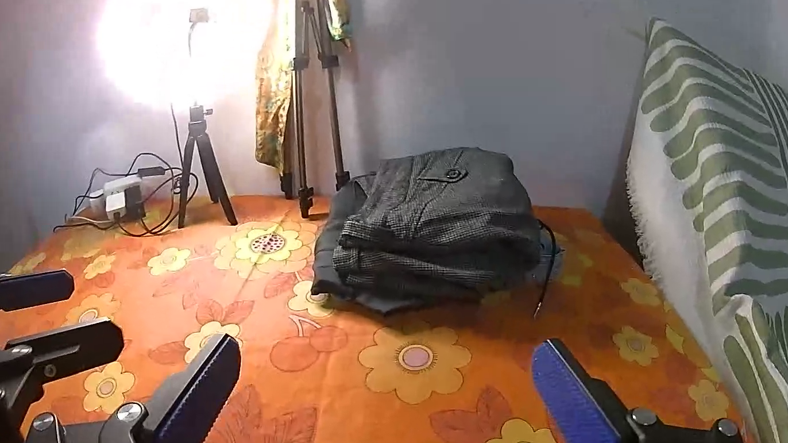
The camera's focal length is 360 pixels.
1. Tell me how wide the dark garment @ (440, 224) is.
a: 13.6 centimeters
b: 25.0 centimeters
b
